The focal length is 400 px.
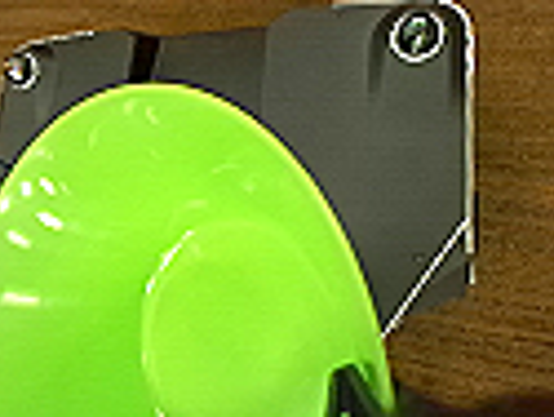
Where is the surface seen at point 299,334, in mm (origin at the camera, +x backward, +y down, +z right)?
(-152, 48, 9)

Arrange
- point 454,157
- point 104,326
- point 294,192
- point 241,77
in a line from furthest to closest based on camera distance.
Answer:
point 241,77
point 454,157
point 104,326
point 294,192

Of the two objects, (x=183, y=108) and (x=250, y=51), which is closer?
(x=183, y=108)

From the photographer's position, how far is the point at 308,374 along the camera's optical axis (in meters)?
0.149

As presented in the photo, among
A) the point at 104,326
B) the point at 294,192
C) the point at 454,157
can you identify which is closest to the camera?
the point at 294,192

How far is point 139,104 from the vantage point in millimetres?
154

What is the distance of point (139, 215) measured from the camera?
0.586 ft

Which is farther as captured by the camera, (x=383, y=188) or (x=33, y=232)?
(x=383, y=188)

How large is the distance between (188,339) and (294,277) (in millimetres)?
56

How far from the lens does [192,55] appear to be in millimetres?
568

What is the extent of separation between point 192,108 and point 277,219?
2.01 inches

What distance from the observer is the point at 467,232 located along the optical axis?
0.375m

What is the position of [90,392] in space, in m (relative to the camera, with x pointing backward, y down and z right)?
(-0.173, 0.078, -0.078)

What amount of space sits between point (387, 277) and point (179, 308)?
257 mm

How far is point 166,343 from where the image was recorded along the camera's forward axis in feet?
0.581

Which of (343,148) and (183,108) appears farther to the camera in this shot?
(343,148)

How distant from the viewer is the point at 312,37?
1.509ft

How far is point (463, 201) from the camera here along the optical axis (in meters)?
0.379

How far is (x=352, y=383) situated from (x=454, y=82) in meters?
0.378

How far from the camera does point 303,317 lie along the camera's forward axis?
5.96 inches

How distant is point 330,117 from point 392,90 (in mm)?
71

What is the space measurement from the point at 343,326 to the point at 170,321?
83 mm

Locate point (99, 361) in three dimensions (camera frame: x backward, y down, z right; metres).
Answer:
(-0.179, 0.067, -0.077)
